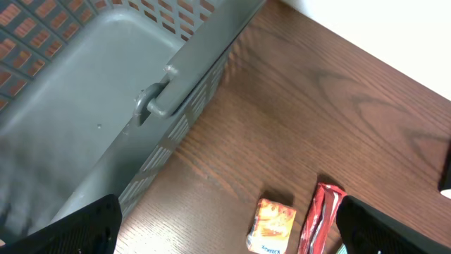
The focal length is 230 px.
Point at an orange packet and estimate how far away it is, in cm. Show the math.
Pixel: (268, 236)
Edge pixels: (253, 223), (289, 234)
Size in pixels = √((289 − 253)² + (234 − 223)²) = 38 px
Physical size ≈ 5.3 cm
Depth = focal length × physical size ÷ size in pixels = 230 × 5.3 ÷ 38 = 32.1 cm
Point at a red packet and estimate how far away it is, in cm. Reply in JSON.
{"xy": [329, 195], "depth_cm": 34.7}
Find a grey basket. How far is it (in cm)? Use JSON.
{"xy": [108, 85], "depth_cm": 33.4}
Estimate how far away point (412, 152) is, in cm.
39.0
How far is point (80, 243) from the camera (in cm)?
7.5
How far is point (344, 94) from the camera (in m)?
0.40
